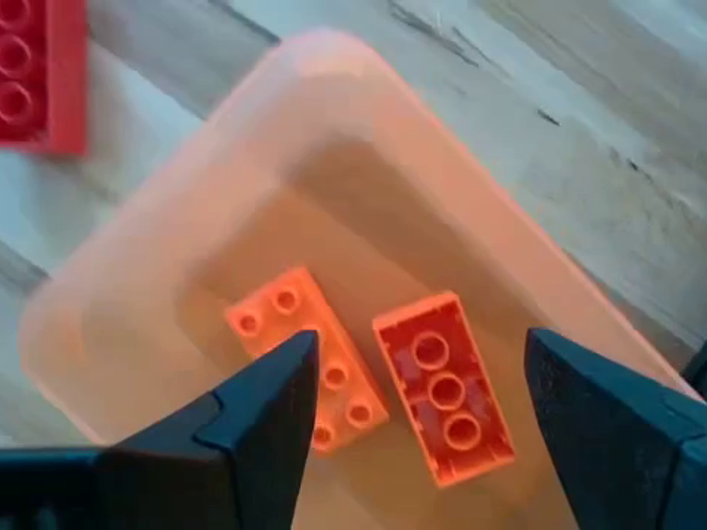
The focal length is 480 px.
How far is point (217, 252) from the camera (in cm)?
19.3
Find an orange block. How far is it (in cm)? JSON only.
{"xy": [423, 331], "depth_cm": 15.0}
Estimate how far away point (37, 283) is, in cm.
19.4
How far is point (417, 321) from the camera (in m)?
0.150
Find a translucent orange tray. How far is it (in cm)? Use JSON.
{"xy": [321, 178], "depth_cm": 19.1}
